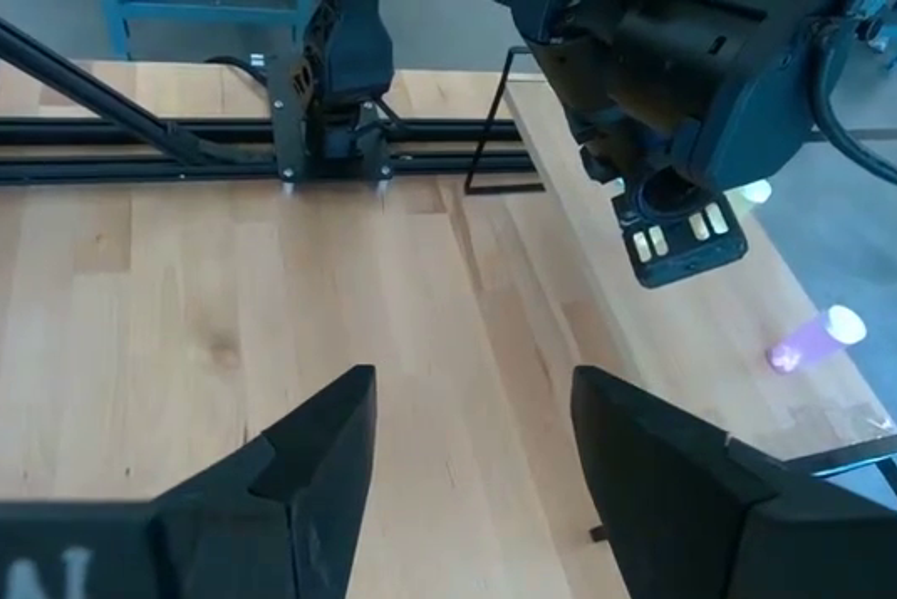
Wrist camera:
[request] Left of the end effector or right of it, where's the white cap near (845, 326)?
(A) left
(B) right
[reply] (B) right
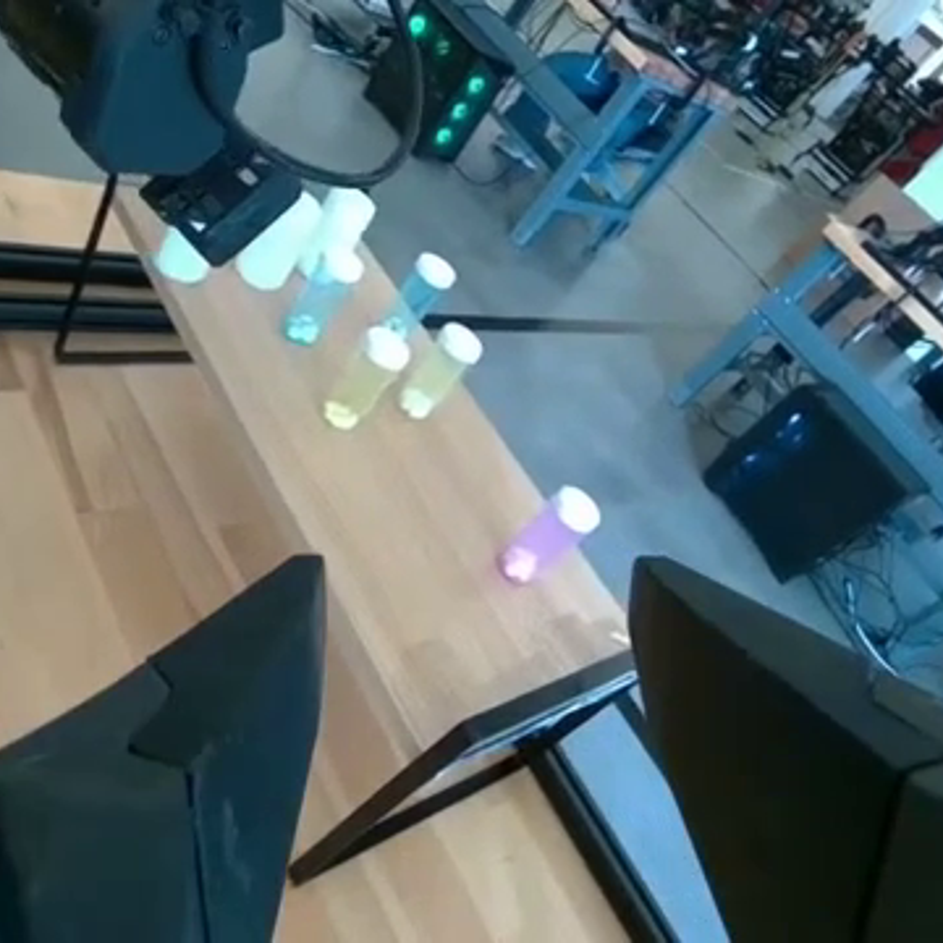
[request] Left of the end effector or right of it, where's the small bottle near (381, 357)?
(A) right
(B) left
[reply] (B) left
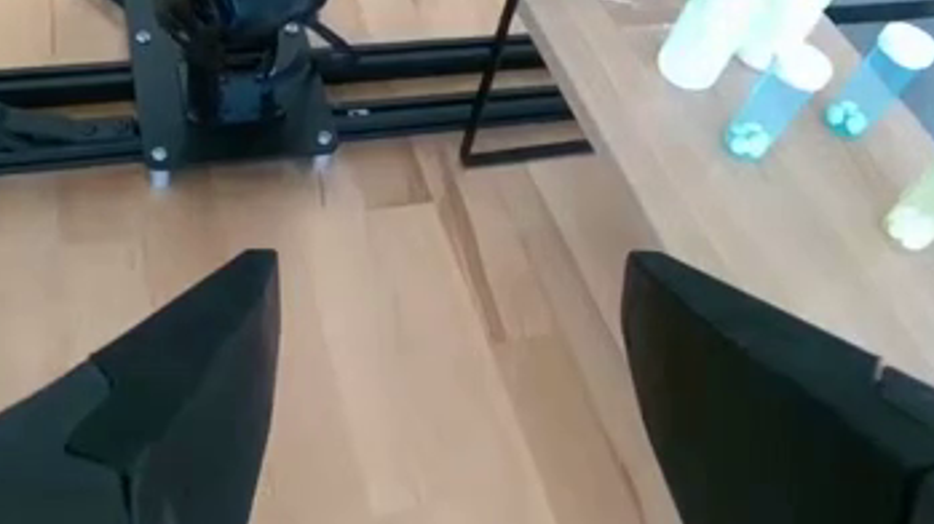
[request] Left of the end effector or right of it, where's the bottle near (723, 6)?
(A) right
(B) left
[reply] (A) right
